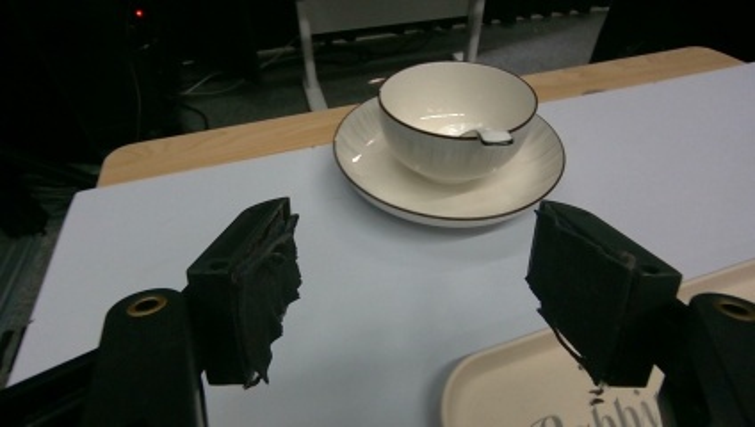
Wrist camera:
Seen from the camera, the spoon located at column 492, row 137 lies at a depth of 21 cm.
Seen from the camera, the saucer located at column 476, row 203 lies at a depth of 29 cm.
Seen from the camera, the bowl located at column 456, row 105 lies at a depth of 33 cm.
The true width of the bowl located at column 456, row 105 is 11 cm.
